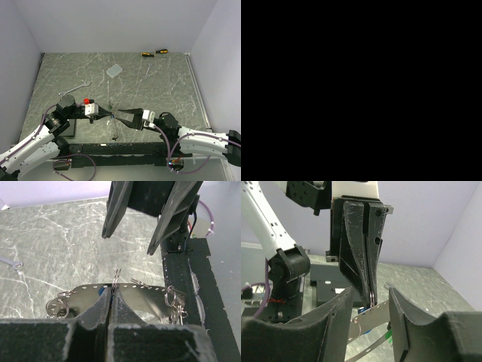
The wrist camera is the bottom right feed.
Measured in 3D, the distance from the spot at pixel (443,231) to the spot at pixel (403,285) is 40.1 cm.
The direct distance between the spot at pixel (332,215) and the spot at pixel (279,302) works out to 34.8 cm.
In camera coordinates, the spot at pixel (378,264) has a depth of 80.3 cm.
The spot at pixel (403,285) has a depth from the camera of 70.0 cm.
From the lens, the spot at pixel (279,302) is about 45.7 cm away.
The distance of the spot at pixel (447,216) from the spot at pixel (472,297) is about 41.5 cm.
